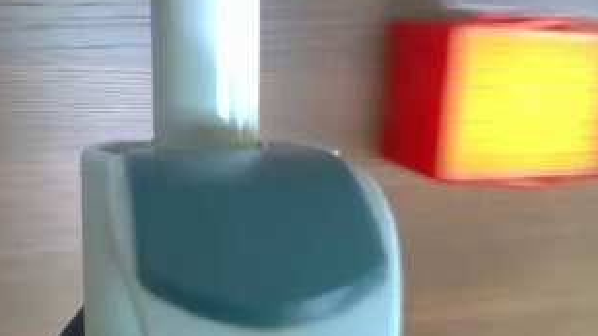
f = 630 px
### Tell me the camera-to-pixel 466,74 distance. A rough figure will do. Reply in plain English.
Approximately 33 centimeters.

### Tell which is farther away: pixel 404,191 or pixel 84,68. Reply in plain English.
Pixel 404,191 is further away.

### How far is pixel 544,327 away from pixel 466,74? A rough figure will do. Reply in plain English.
It's about 24 centimeters.

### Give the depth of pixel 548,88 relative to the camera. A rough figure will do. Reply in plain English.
Approximately 36 centimeters.

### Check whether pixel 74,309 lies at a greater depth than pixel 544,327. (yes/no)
no

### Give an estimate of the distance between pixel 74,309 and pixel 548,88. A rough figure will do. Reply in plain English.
It's about 28 centimeters.

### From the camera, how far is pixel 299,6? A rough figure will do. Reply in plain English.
I'd estimate 34 centimeters.

